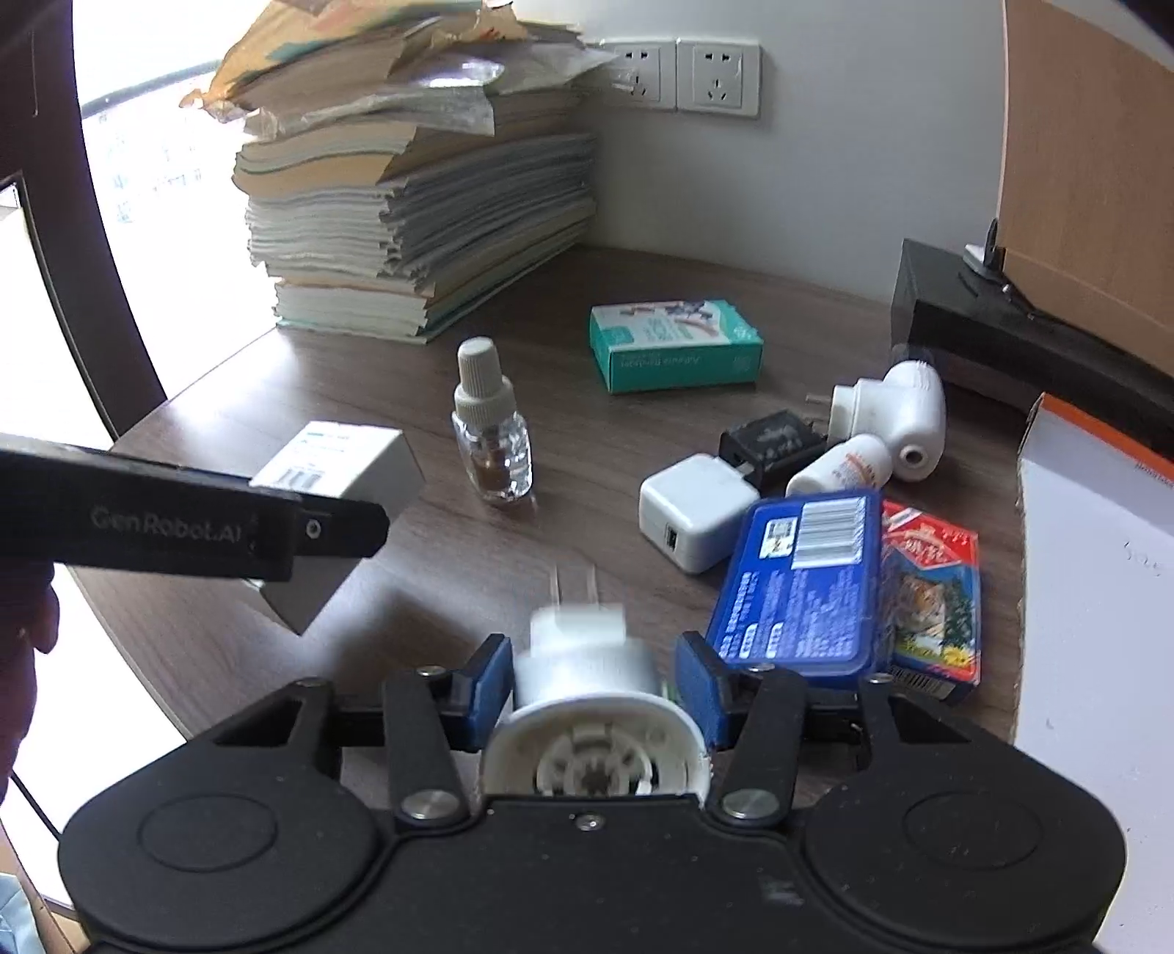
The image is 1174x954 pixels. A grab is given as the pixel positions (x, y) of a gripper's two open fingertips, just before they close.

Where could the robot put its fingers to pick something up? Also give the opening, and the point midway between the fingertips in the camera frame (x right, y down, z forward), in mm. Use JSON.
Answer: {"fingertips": [[423, 401], [550, 421]], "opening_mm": 68, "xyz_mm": [-49, -47, 245]}

